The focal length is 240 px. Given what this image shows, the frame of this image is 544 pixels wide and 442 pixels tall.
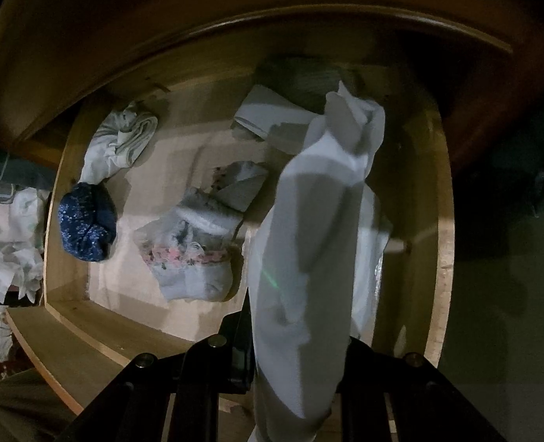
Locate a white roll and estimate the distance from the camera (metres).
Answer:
(122, 139), 0.208 metres

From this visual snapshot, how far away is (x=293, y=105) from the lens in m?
0.188

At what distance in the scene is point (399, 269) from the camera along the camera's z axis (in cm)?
15.8

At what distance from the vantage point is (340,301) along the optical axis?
6.7 centimetres

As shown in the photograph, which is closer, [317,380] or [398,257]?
[317,380]

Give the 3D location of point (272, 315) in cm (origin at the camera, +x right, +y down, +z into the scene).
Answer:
(0.0, 2.9, 7.0)

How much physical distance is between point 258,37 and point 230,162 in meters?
0.122

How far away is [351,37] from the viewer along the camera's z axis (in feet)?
0.514

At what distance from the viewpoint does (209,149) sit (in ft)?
0.713

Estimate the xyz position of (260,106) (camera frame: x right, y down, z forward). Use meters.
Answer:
(-0.010, -0.097, 0.189)

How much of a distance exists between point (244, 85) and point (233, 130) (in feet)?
0.185

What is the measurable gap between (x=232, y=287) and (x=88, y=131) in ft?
0.868

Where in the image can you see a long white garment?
(311, 249)

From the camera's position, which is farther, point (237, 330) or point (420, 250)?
point (420, 250)

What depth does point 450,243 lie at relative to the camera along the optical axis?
9.4cm

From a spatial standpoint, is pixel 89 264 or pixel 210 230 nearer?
pixel 210 230

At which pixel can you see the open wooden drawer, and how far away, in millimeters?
(446,241), 95 millimeters

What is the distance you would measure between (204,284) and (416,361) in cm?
14.1

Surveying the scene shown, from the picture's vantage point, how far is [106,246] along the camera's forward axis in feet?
0.746

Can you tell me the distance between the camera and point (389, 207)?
0.168 metres
